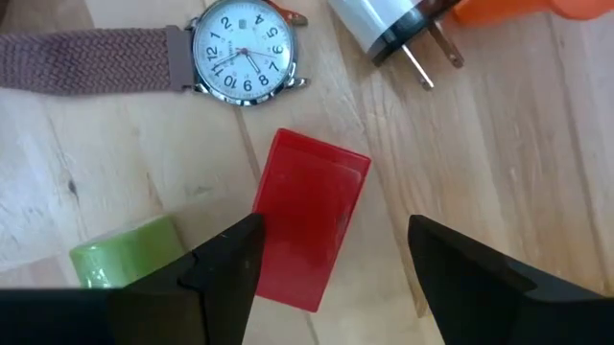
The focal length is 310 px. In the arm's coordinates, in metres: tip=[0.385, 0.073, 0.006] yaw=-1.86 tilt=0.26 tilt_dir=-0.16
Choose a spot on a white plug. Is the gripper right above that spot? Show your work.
White plug: at (384, 28)
Spot straight below the gripper: (337, 226)
Error right in the picture ≈ 0.012 m
Error up in the picture ≈ 0.063 m
Picture right, in the arm's axes = (cos(yaw), sin(yaw)) = (cos(-1.86), sin(-1.86)) = (-0.285, -0.958)
Picture up, in the arm's axes = (-sin(yaw), cos(yaw)) = (0.958, -0.285)
Move = error right · picture right + error up · picture up = 0.012 · (-0.285, -0.958) + 0.063 · (0.958, -0.285) = (0.057, -0.029) m
Goal = tip + move = (0.385, 0.073) + (0.057, -0.029) = (0.442, 0.044) m
Distance to move = √(0.057² + (-0.029)²) = 0.064 m
Lined up (within 0.02 m)? 0.064 ≥ 0.02, so no
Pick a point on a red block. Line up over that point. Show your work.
Red block: at (310, 230)
Spot straight below the gripper: (337, 226)
Error right in the picture ≈ -0.010 m
Error up in the picture ≈ -0.002 m
Picture right, in the arm's axes = (cos(yaw), sin(yaw)) = (cos(-1.86), sin(-1.86)) = (-0.285, -0.958)
Picture up, in the arm's axes = (-sin(yaw), cos(yaw)) = (0.958, -0.285)
Move = error right · picture right + error up · picture up = -0.010 · (-0.285, -0.958) + (-0.002) · (0.958, -0.285) = (0.001, 0.010) m
Goal = tip + move = (0.385, 0.073) + (0.001, 0.010) = (0.386, 0.083) m
Distance to move = √(0.001² + 0.010²) = 0.010 m
Lined up before moving (within 0.02 m)? 0.010 < 0.02, so yes
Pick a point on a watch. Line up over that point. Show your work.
Watch: at (240, 58)
Spot straight below the gripper: (337, 226)
Error right in the picture ≈ -0.035 m
Error up in the picture ≈ 0.059 m
Picture right, in the arm's axes = (cos(yaw), sin(yaw)) = (cos(-1.86), sin(-1.86)) = (-0.285, -0.958)
Picture up, in the arm's axes = (-sin(yaw), cos(yaw)) = (0.958, -0.285)
Move = error right · picture right + error up · picture up = -0.035 · (-0.285, -0.958) + 0.059 · (0.958, -0.285) = (0.066, 0.017) m
Goal = tip + move = (0.385, 0.073) + (0.066, 0.017) = (0.451, 0.090) m
Distance to move = √(0.066² + 0.017²) = 0.068 m
Lined up before moving (within 0.02 m)? 0.068 ≥ 0.02, so no
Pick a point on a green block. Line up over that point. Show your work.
Green block: at (125, 254)
Spot straight below the gripper: (337, 226)
Error right in the picture ≈ -0.071 m
Error up in the picture ≈ -0.008 m
Picture right, in the arm's axes = (cos(yaw), sin(yaw)) = (cos(-1.86), sin(-1.86)) = (-0.285, -0.958)
Picture up, in the arm's axes = (-sin(yaw), cos(yaw)) = (0.958, -0.285)
Move = error right · picture right + error up · picture up = -0.071 · (-0.285, -0.958) + (-0.008) · (0.958, -0.285) = (0.013, 0.070) m
Goal = tip + move = (0.385, 0.073) + (0.013, 0.070) = (0.398, 0.143) m
Distance to move = √(0.013² + 0.070²) = 0.071 m
Lined up before moving (within 0.02 m)? 0.071 ≥ 0.02, so no
